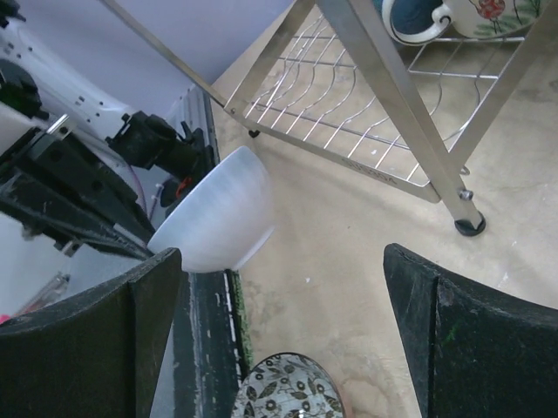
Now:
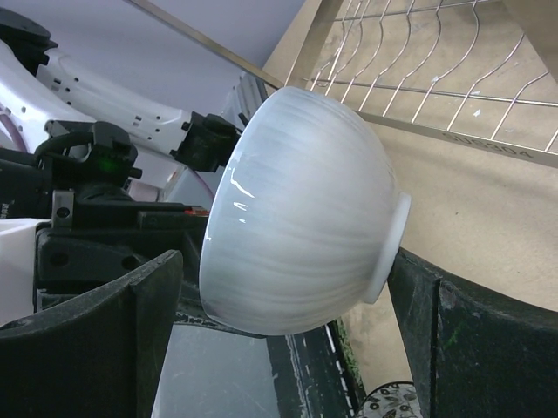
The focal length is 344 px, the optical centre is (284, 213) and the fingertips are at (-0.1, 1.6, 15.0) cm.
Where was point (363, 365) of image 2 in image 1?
[257, 351]
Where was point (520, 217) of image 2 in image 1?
[391, 233]
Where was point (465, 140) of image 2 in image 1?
[356, 166]
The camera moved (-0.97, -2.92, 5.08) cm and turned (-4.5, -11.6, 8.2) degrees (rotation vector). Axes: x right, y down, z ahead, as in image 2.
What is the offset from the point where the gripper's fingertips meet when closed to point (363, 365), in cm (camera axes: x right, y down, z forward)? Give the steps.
In image 1: (257, 351)
Lens distortion: small
Corrected for the turn = (257, 351) rotated by (4.5, 11.6, -8.2) degrees = (344, 319)
Shift in y = 319 - 365 = -46 px
Pixels from centre = 319 - 213 = 106 px
Depth = (focal length · move down - pixels from centre · move ahead) / shift = (344 · (-2.92) - 106 · 5.08) / (-46) = (-1004.48 - 538.48) / (-46) = -1542.96 / (-46) = 33.5 cm
Right of the camera = (x - centre x) · depth / focal length = (363 - 284) · 33.5 / 344 = 7.7 cm
Down from the camera = (y - centre y) · depth / focal length = (365 - 213) · 33.5 / 344 = 14.8 cm
From the fingertips = (right, down, depth) - fingertips = (7.7, 14.8, 33.5) - (-0.1, 1.6, 15.0) = (7.8, 13.2, 18.5) cm
Would closing now pinch that exact spot? no
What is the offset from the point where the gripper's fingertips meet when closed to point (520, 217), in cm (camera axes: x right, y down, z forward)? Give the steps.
In image 1: (391, 233)
Lens distortion: too large to triangulate
Depth ≈ 26.0 cm
Right of the camera ≈ 18.1 cm
Down from the camera ≈ 0.3 cm
From the fingertips = (right, down, depth) - fingertips = (18.1, 0.3, 26.0) - (-0.1, 1.6, 15.0) = (18.2, -1.3, 11.0) cm
Would closing now pinch that exact spot? no
